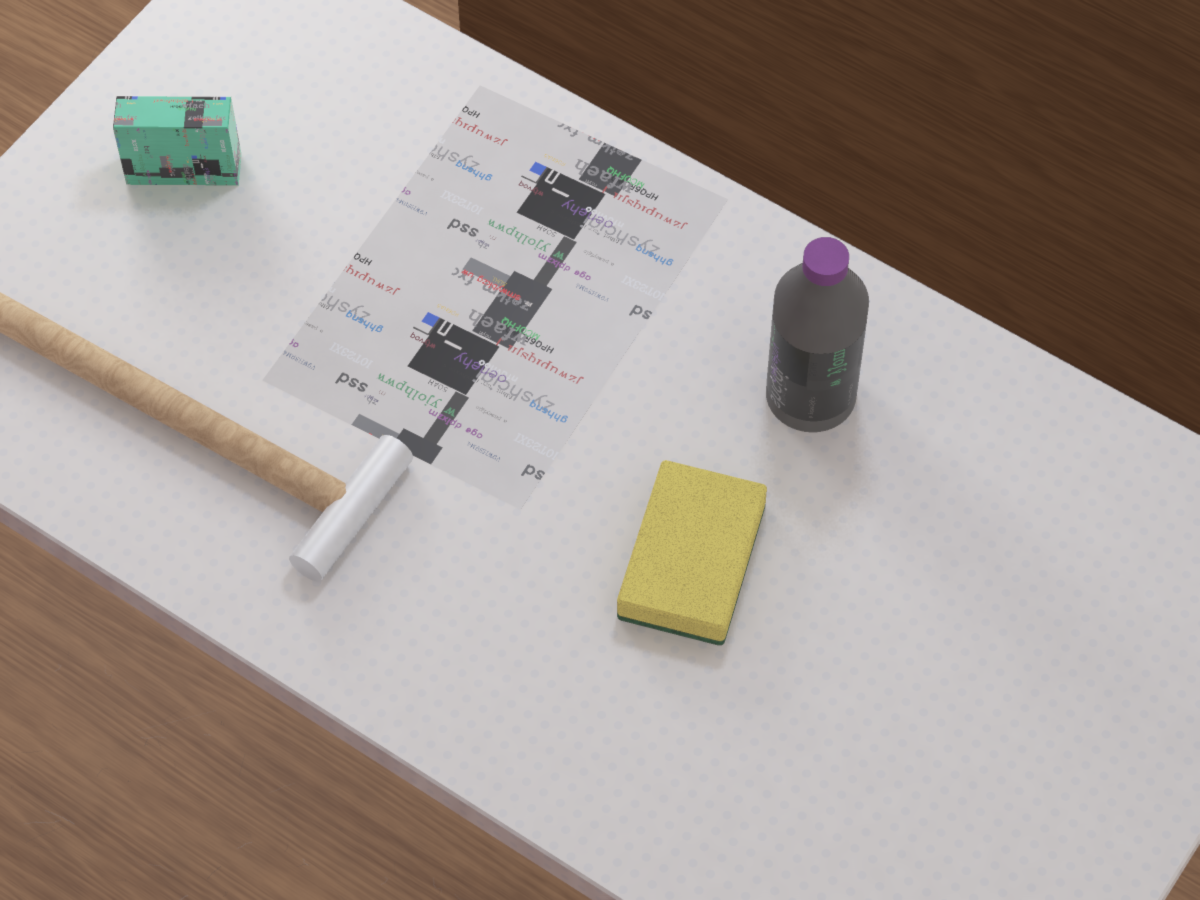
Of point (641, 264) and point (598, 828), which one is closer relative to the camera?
point (598, 828)

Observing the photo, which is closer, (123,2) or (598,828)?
(598,828)

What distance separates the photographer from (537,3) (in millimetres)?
2688

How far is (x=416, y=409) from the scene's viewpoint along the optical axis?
2.074 m

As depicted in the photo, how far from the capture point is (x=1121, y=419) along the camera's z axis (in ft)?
6.785

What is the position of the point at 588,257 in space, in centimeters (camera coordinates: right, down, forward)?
(-0.8, -13.8, 213.8)

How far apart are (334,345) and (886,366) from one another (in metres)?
0.389

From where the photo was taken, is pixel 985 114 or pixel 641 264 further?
pixel 985 114

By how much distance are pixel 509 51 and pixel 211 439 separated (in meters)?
0.846

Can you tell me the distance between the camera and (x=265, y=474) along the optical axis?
6.651 feet

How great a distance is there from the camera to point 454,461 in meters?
2.052

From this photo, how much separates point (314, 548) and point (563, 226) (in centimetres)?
32.4

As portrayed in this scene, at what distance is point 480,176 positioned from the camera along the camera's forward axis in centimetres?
217.4

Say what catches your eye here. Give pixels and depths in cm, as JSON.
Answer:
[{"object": "box", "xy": [177, 140], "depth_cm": 212.4}, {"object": "hammer", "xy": [226, 438], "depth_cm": 203.4}]

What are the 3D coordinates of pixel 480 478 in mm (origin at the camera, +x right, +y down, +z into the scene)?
(-82, 20, 2045)

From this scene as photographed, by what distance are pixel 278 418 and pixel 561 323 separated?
0.211 metres

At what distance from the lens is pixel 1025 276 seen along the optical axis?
255.4 cm

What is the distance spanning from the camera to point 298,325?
2.109 metres
